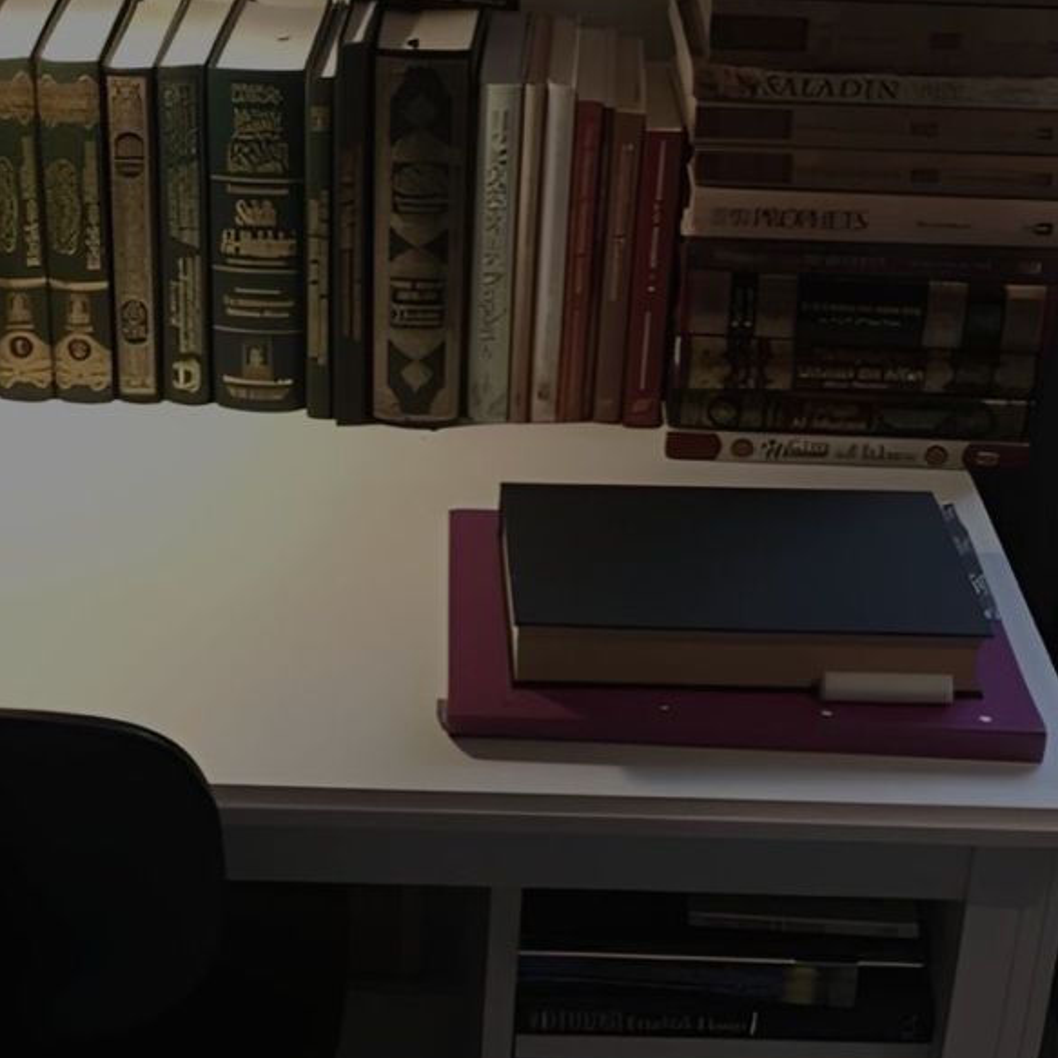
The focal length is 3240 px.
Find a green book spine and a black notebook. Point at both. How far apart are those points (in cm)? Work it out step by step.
Green book spine: at (349, 233), depth ≈ 189.1 cm
Black notebook: at (735, 585), depth ≈ 169.9 cm
Difference in the image plane ≈ 28.8 cm
Depth difference = 189.1 - 169.9 = 19.2 cm
Distance = √(difference in the image plane² + depth difference²) = √(28.8² + 19.2²) = 34.6 cm
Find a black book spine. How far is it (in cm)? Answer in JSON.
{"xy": [723, 1018], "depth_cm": 175.2}
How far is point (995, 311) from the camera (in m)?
1.861
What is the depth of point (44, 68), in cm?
186.7
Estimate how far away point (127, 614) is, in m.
1.741
